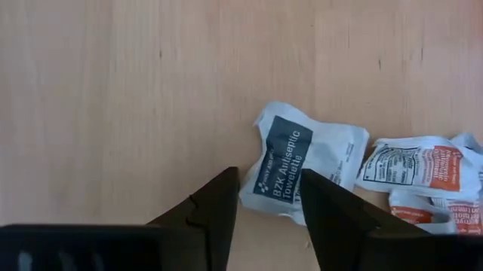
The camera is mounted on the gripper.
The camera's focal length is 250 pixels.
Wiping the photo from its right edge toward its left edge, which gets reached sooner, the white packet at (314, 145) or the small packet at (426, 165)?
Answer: the small packet
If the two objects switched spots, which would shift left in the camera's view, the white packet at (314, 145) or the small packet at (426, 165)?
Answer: the small packet
